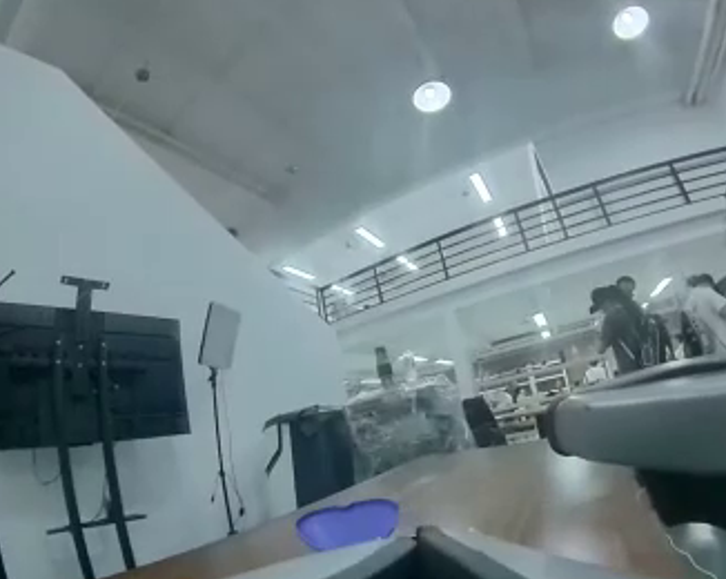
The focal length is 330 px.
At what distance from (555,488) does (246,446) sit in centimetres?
249.6

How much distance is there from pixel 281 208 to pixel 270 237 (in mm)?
906

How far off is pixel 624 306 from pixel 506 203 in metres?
5.558

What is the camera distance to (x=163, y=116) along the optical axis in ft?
15.403

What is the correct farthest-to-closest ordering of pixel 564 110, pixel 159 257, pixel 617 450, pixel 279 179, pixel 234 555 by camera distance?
pixel 279 179 > pixel 564 110 > pixel 159 257 > pixel 234 555 > pixel 617 450

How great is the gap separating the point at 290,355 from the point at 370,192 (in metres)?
4.302

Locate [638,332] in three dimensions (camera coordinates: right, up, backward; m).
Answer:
(1.862, -0.211, -1.832)

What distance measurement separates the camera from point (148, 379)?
1619 mm

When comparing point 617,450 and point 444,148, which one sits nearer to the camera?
point 617,450

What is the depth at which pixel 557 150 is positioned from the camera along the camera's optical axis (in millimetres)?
5399

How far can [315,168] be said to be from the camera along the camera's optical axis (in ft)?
19.875

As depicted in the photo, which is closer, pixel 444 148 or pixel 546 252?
pixel 546 252

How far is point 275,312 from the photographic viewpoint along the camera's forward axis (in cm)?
323.6

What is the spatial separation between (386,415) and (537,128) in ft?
18.883

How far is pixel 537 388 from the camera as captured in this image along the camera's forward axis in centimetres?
452.8

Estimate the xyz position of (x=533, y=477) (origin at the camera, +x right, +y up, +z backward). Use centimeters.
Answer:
(28.6, -31.0, -45.5)

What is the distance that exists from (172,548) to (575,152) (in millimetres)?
7334

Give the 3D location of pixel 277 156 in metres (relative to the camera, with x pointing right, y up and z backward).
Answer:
(-1.471, 2.287, -5.792)

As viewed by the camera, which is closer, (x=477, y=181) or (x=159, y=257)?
(x=159, y=257)

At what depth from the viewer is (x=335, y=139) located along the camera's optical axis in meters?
5.590

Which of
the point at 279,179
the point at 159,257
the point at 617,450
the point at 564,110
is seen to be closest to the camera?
the point at 617,450

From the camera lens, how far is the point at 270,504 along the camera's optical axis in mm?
2286

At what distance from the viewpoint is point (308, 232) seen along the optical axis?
7.477 meters
